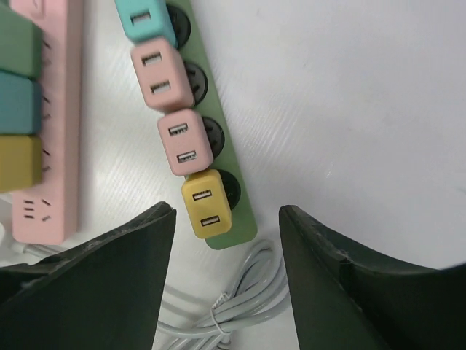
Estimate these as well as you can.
- If this photo were mirrored top-to-bottom, would the pink power strip @ (x=46, y=207) appear on the left or right of the yellow USB plug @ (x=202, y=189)?
= left
- Which way should I push the pink power strip @ (x=46, y=207) to get it farther from the yellow USB plug: right or left, from the camera's view?
= left
